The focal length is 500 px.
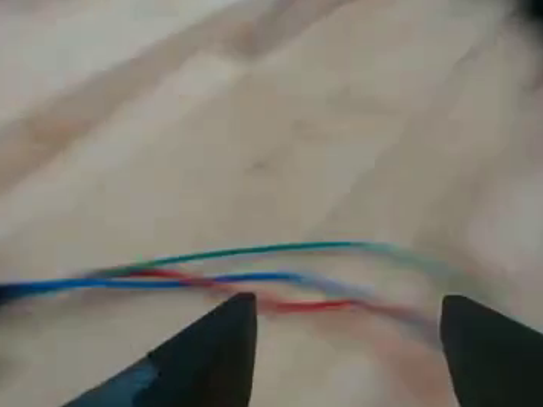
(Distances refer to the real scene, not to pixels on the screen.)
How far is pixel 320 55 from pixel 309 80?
3.0 cm

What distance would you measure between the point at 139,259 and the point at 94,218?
0.030 meters

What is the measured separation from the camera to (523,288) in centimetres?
26.1

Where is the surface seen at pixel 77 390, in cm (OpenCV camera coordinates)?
(-7.3, 7.1, 18.8)

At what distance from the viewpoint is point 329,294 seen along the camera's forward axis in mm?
234

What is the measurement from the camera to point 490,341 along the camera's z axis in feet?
0.262

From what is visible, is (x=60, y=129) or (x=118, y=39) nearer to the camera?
(x=60, y=129)

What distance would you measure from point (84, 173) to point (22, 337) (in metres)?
0.083

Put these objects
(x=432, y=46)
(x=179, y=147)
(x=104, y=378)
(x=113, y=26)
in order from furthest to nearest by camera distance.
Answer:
(x=432, y=46) → (x=113, y=26) → (x=179, y=147) → (x=104, y=378)

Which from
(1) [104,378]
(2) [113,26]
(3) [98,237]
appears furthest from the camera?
(2) [113,26]

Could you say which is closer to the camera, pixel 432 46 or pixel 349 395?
pixel 349 395

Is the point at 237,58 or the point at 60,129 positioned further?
the point at 237,58

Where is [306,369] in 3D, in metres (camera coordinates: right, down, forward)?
(0.016, 0.072, 0.211)

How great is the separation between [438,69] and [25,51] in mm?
274

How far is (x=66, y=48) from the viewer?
291 millimetres

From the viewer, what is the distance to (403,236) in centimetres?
26.3

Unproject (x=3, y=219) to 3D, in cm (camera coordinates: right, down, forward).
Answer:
(-11.6, 0.7, 22.3)

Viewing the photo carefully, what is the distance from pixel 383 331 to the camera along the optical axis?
22.8cm

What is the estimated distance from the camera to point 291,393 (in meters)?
0.204

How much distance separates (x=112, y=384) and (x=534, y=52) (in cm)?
46.4

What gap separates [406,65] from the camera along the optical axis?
36.2 cm

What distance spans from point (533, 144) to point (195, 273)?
26.0 centimetres

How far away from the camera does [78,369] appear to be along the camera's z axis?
0.193 meters
